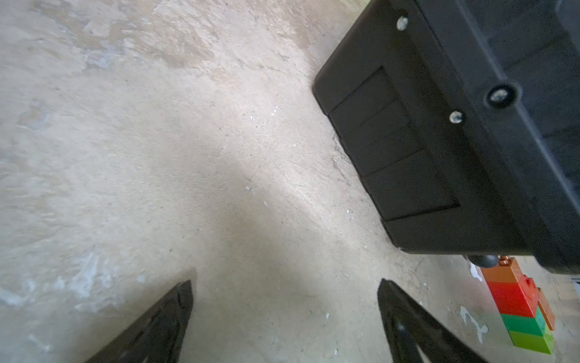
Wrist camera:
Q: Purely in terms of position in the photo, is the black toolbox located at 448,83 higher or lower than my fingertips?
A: Higher
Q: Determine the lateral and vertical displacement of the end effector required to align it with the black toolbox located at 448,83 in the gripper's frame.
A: 9.0 cm to the right / 8.1 cm up
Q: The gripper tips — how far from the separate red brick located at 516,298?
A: Around 34.1 cm
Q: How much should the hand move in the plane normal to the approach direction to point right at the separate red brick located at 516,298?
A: 28.7 cm to the right / 15.3 cm down
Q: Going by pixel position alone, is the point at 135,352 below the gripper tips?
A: Yes
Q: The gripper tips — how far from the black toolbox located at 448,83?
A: Around 13.6 cm
